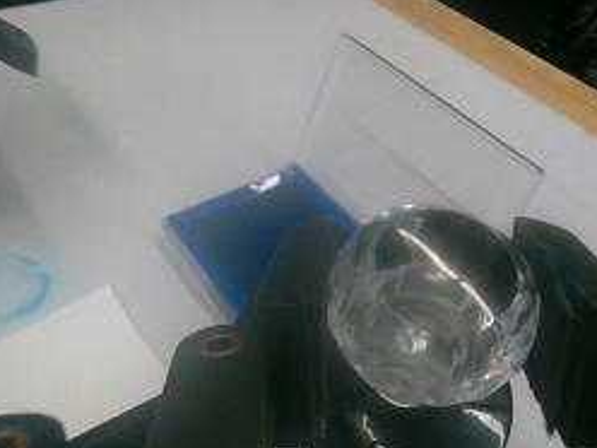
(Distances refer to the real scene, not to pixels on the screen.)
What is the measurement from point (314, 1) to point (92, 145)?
0.898 feet

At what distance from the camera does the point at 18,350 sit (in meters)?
0.257

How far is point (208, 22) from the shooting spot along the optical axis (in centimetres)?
48.2

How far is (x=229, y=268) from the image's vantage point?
27.1 cm

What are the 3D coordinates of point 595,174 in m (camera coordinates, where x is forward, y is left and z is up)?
(0.344, -0.210, 0.036)

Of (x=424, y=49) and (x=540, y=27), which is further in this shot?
(x=540, y=27)

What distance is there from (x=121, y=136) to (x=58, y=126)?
1.67 inches

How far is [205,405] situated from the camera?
0.063 metres

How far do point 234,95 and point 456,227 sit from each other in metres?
0.338

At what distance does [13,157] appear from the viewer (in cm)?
35.3

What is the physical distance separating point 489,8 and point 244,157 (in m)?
1.334

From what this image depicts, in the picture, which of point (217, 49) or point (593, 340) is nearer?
point (593, 340)

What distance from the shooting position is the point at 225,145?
36.4 cm

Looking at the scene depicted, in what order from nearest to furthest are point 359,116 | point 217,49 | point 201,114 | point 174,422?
1. point 174,422
2. point 359,116
3. point 201,114
4. point 217,49

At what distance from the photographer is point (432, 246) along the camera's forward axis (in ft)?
0.292

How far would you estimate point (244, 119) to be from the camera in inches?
15.13

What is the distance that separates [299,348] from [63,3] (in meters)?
0.508

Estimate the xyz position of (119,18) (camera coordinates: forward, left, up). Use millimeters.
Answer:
(482, 150, 175)

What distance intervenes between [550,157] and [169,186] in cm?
26.0

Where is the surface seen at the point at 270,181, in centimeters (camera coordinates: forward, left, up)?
(31.6, 1.5, 2.5)

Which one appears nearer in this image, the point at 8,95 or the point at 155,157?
the point at 155,157

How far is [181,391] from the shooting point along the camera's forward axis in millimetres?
66

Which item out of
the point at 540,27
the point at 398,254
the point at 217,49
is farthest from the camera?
the point at 540,27
